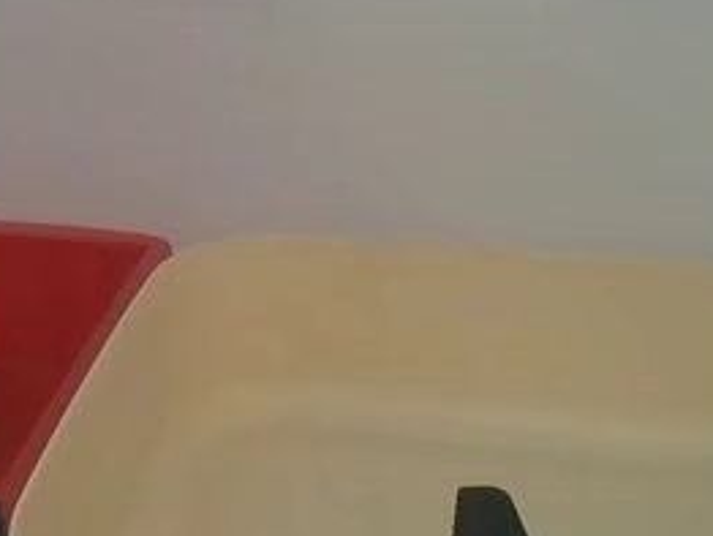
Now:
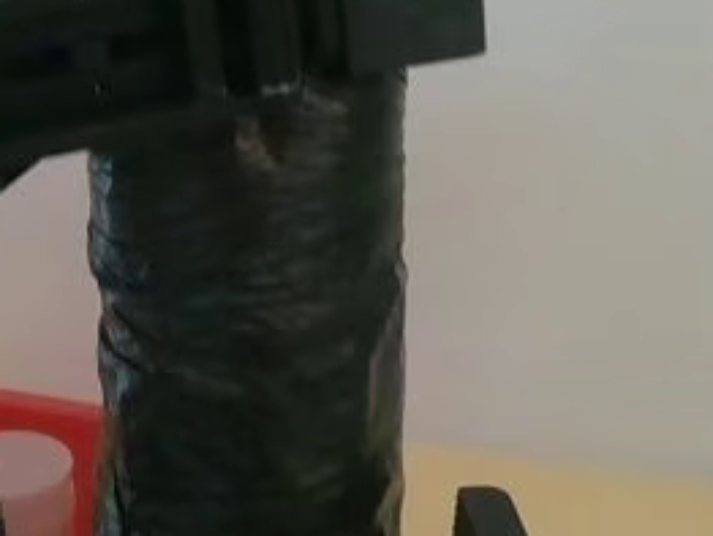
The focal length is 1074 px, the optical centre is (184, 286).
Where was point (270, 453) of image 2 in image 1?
moved
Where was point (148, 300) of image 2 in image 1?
moved
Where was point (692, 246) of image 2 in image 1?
[555, 31]
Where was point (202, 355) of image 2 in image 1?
moved
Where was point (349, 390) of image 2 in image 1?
moved
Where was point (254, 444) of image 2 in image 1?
moved
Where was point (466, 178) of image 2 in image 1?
out of view
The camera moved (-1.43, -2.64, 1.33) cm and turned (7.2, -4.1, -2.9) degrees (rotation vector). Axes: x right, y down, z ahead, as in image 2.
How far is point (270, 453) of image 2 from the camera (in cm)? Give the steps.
In image 1: it moved, so can't triangulate
Depth by eye ≈ 14.1 cm
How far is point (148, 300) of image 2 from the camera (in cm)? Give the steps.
In image 1: it moved, so can't triangulate
Depth by eye ≈ 13.9 cm
